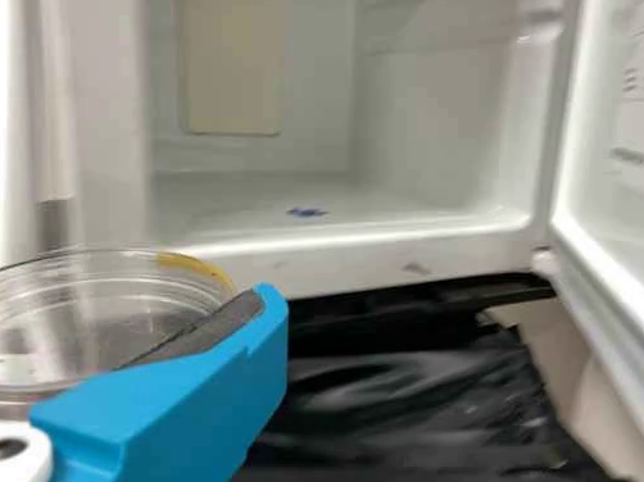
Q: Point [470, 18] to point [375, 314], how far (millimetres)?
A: Somewhere around 252 millimetres.
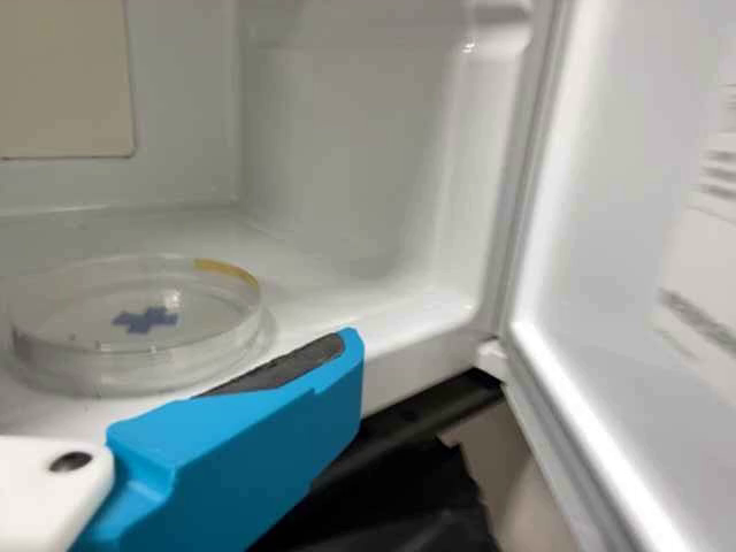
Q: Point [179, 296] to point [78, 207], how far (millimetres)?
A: Somewhere around 166 millimetres.
